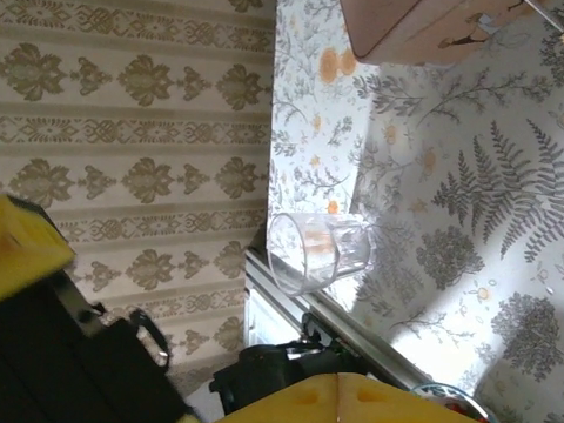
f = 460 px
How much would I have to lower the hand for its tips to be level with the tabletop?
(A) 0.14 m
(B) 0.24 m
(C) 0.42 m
(B)
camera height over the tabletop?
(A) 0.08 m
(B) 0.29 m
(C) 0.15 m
(B)
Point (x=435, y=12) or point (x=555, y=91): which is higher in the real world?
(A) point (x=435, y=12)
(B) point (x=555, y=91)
(A)
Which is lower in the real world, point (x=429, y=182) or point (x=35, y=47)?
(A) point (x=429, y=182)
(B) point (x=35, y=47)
(A)
